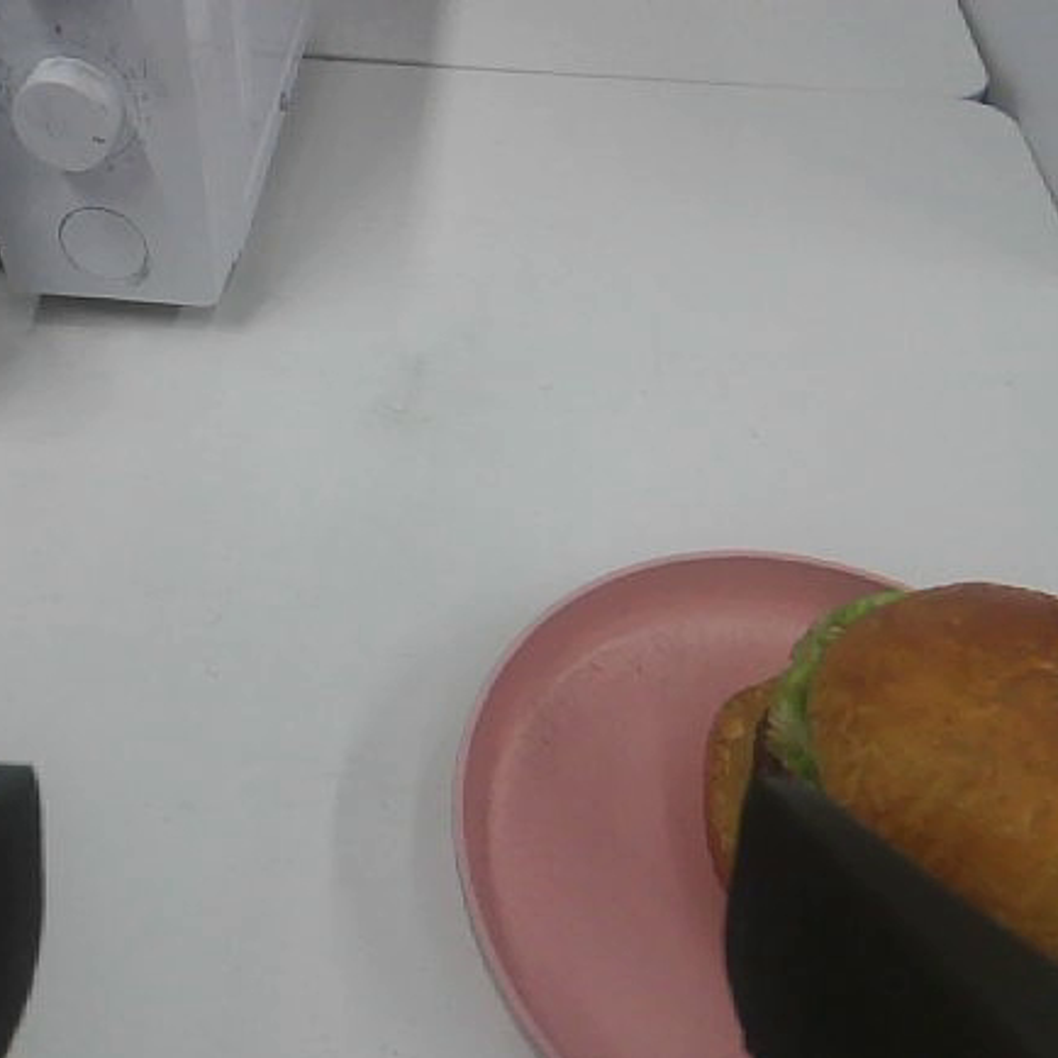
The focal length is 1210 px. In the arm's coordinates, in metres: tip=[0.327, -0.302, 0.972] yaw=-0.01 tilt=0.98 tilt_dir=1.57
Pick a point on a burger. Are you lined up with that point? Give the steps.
Burger: pixel (983, 759)
Spot straight below the gripper: below the image
Error right in the image ~ 0.134 m
Error up in the image ~ 0.074 m
Image right, in the arm's axes = (cos(yaw), sin(yaw)) = (cos(-0.01), sin(-0.01)) = (1.000, -0.010)
Image up, in the arm's axes = (-sin(yaw), cos(yaw)) = (0.010, 1.000)
Move = error right * image right + error up * image up = 0.134 * (1.000, -0.010) + 0.074 * (0.010, 1.000) = (0.135, 0.073) m
Target = tip + move = (0.327, -0.302) + (0.135, 0.073) = (0.462, -0.229) m
Distance to move = sqrt(0.135**2 + 0.073**2) = 0.153 m
Lined up (within 0.02 m)? 0.153 >= 0.02, so no
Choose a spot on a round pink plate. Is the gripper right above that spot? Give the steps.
Round pink plate: pixel (593, 808)
Spot straight below the gripper: below the image
Error right in the image ~ 0.063 m
Error up in the image ~ 0.105 m
Image right, in the arm's axes = (cos(yaw), sin(yaw)) = (cos(-0.01), sin(-0.01)) = (1.000, -0.010)
Image up, in the arm's axes = (-sin(yaw), cos(yaw)) = (0.010, 1.000)
Move = error right * image right + error up * image up = 0.063 * (1.000, -0.010) + 0.105 * (0.010, 1.000) = (0.064, 0.104) m
Target = tip + move = (0.327, -0.302) + (0.064, 0.104) = (0.391, -0.198) m
Distance to move = sqrt(0.064**2 + 0.104**2) = 0.122 m
Lined up (within 0.02 m)? 0.122 >= 0.02, so no
